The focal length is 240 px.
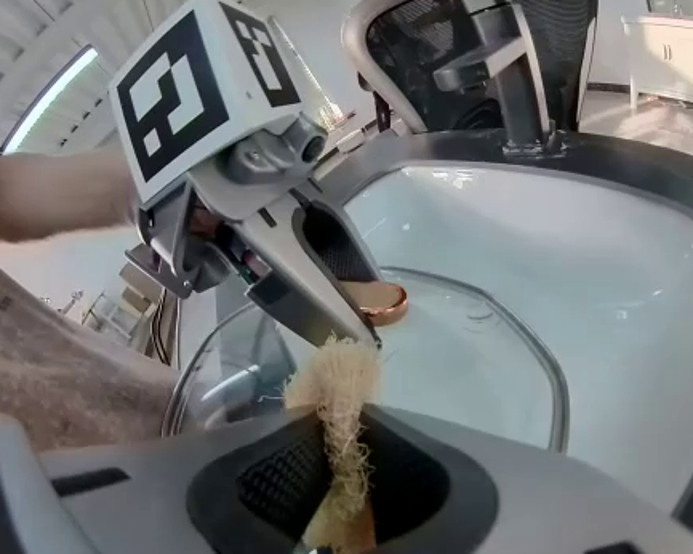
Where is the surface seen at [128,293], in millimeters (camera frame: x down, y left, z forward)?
(234, 3417, 3052)

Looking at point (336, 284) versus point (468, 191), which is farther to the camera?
point (468, 191)

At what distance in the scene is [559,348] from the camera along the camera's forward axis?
19.6cm

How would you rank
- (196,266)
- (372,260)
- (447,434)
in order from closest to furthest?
(447,434)
(196,266)
(372,260)

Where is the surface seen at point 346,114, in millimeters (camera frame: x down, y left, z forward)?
(-2513, 11, 3350)

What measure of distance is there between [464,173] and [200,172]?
29.6 cm

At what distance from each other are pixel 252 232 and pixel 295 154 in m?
0.06

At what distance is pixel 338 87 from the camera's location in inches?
122.83

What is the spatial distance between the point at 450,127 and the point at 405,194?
0.22m

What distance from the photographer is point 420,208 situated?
361mm

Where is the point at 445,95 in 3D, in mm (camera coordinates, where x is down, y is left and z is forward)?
(-343, -183, 374)

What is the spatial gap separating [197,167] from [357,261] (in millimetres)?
117

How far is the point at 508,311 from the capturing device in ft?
0.85

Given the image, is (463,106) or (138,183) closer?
(138,183)

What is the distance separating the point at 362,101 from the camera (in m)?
3.18

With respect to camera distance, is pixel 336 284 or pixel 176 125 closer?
pixel 176 125

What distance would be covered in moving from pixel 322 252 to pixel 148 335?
3.85 metres

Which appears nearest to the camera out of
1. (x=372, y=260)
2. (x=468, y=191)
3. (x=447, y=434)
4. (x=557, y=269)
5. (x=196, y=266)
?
(x=447, y=434)

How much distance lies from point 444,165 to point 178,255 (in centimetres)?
32.2

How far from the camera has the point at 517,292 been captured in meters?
0.26

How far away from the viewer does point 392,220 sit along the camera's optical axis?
37.6cm

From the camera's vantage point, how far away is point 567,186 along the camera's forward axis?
6.84 inches

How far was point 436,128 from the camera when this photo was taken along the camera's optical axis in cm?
42.4
